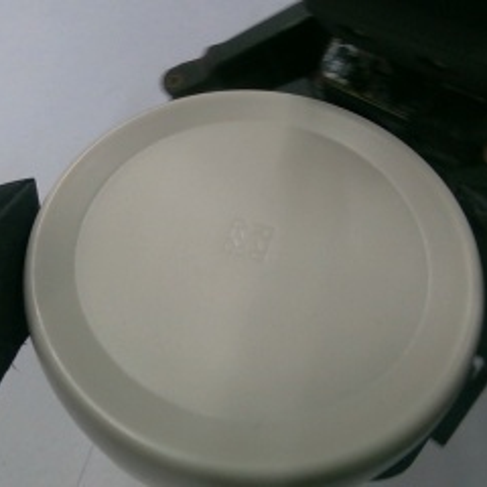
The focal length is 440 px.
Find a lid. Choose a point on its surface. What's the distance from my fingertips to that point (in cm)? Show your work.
Where the fingertips would meet: pixel (234, 224), depth ≈ 10.8 cm
Lid: pixel (252, 274), depth ≈ 7.6 cm
Ahead = object depth − fingertip depth = 7.6 − 10.8 = -3.2 cm
Right of the fingertips ≈ 0.2 cm
Down from the fingertips ≈ 1.0 cm
Total distance = √(ahead² + right² + down²) = √((-3.2)² + 0.2² + 1.0²) = 3.4 cm
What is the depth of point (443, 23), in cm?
8.1
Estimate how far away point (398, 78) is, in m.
0.113
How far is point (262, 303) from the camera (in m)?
0.073
